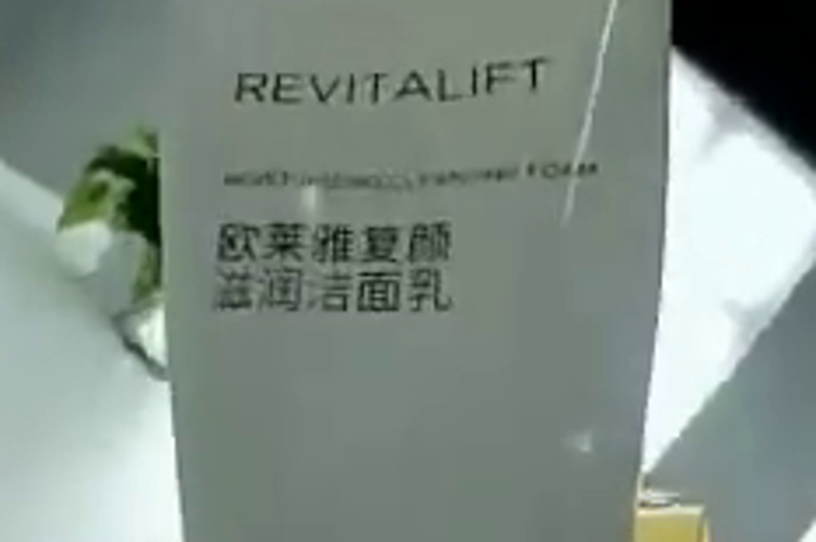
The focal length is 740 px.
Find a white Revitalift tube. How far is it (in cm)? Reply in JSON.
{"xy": [418, 68], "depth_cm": 6.6}
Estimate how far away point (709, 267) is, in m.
2.644
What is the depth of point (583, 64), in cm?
6.7
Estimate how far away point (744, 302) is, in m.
2.624
